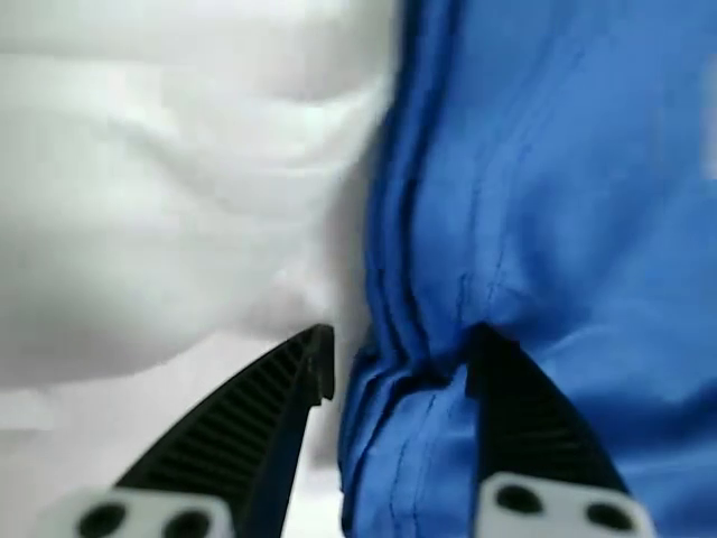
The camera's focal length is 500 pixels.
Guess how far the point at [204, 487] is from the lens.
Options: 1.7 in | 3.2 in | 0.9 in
3.2 in

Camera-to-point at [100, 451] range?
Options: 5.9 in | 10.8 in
5.9 in

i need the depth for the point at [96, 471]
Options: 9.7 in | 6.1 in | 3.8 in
6.1 in

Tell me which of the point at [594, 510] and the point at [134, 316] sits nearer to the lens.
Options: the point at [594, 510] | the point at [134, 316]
the point at [594, 510]

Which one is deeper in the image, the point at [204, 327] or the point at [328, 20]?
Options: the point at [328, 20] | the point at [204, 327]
the point at [204, 327]

